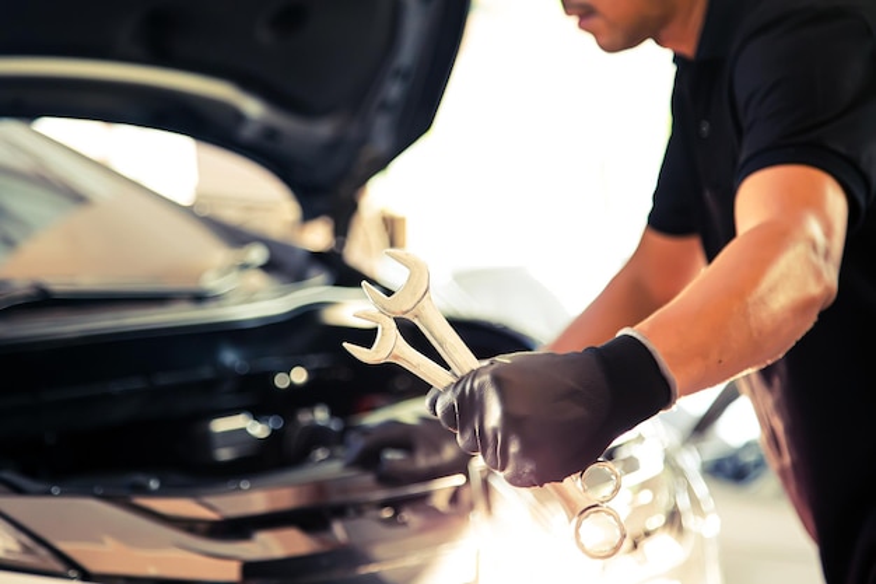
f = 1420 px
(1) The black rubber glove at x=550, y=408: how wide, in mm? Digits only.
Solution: 94
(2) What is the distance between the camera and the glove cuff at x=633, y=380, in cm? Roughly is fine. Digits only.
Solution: 107
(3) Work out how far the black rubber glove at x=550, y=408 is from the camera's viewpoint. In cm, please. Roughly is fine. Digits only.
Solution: 104
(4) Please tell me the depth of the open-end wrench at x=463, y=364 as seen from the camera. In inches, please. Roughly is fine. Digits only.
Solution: 43
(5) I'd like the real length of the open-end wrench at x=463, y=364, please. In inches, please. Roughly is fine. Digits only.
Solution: 11
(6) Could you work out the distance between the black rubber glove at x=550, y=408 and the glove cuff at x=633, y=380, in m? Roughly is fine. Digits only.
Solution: 0.07
